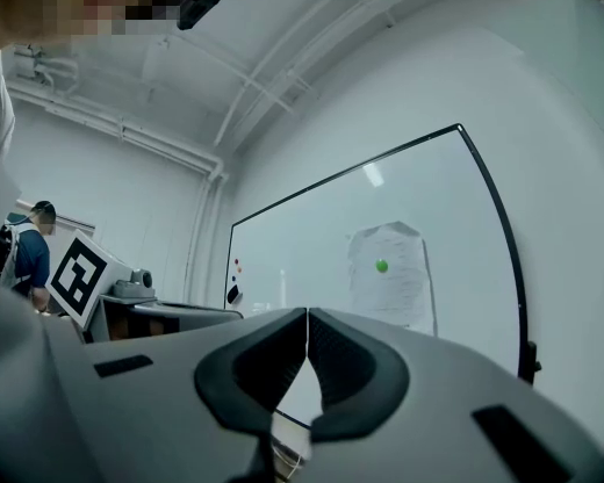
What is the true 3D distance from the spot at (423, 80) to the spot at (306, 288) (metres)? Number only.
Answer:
1.33
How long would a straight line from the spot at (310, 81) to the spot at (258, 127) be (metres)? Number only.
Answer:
0.94
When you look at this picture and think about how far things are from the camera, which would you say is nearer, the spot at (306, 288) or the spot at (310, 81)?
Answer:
spot at (306, 288)
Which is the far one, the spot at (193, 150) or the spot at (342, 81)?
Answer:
spot at (193, 150)
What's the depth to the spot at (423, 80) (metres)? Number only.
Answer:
0.67
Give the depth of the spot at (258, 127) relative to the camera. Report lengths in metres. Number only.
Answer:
2.10
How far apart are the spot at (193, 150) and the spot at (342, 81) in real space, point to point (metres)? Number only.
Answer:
1.79
